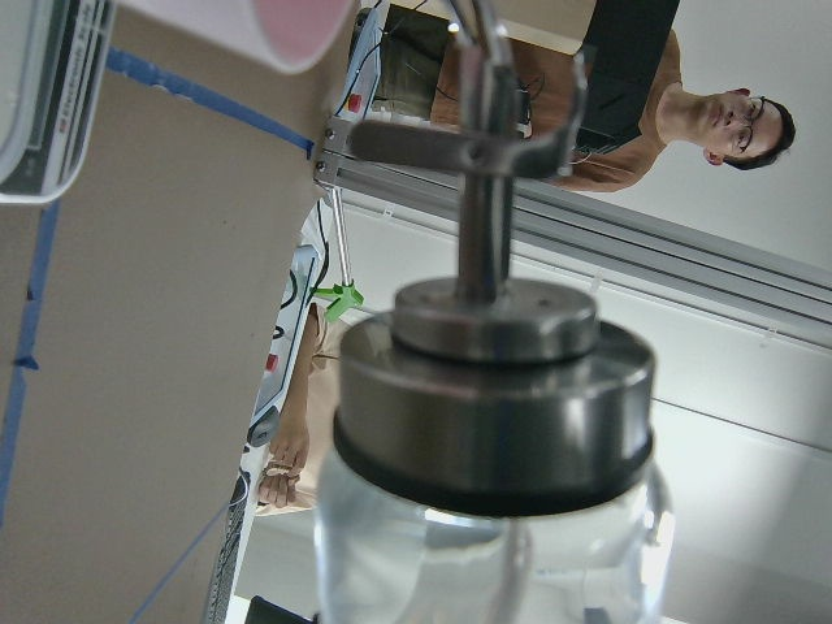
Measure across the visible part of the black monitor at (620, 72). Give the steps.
True size ~ 12.3 cm
Edges: (590, 64), (651, 82)
Size in pixels = sqrt((651 - 590)**2 + (82 - 64)**2) = 64 px
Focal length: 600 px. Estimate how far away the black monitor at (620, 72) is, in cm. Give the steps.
Distance from the camera = focal length * true size / size in pixels = 600 * 12.3 / 64 = 115.3 cm
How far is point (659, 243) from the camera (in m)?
0.584
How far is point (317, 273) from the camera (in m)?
1.264
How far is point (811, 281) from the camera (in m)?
0.579
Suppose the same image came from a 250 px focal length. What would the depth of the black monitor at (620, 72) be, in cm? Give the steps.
Distance from the camera = focal length * true size / size in pixels = 250 * 12.3 / 64 = 48.0 cm
